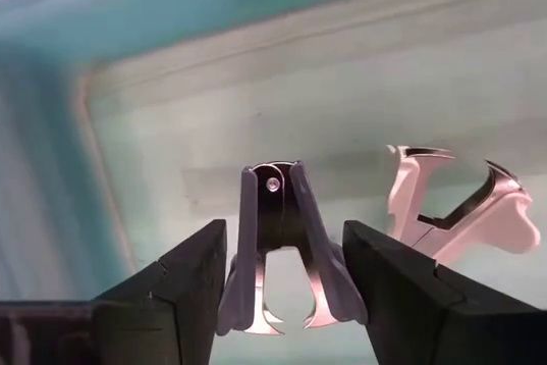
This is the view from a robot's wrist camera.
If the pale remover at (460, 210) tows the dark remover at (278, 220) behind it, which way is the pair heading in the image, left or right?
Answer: right
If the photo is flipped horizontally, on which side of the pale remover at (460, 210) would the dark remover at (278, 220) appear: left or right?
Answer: right
